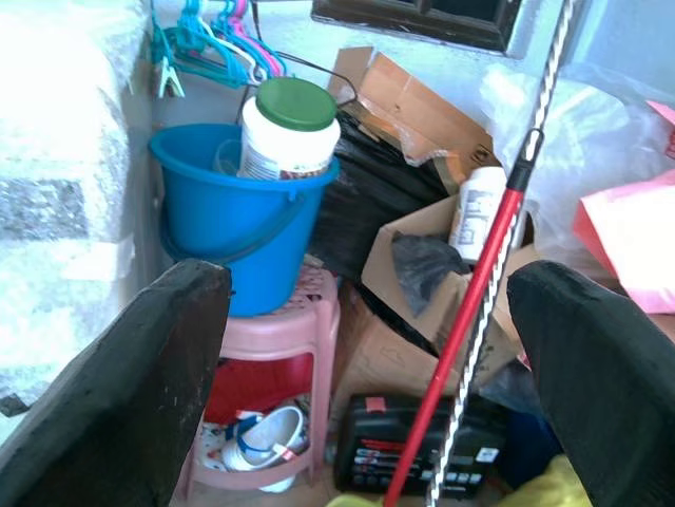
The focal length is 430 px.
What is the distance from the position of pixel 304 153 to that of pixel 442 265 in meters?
0.30

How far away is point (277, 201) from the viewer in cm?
58.9

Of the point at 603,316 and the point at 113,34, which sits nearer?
the point at 603,316

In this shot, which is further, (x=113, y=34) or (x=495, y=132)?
(x=495, y=132)

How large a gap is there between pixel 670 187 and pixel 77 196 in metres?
0.63

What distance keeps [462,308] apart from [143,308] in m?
0.58

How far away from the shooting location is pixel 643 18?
97.3 cm

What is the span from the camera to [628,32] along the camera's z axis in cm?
99.4

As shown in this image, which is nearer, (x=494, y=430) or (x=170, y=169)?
(x=170, y=169)

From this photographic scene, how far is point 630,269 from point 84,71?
1.954ft

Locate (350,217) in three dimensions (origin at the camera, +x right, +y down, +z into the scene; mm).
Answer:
(28, -64, 869)

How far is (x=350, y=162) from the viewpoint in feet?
2.76

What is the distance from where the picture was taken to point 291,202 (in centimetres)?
59.8

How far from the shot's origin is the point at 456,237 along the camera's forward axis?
0.82 m

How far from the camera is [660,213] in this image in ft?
1.66

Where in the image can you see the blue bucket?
[216, 212]

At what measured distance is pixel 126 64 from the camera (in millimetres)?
339

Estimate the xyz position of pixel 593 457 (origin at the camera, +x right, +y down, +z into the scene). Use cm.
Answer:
(4.5, 3.6, 7.4)
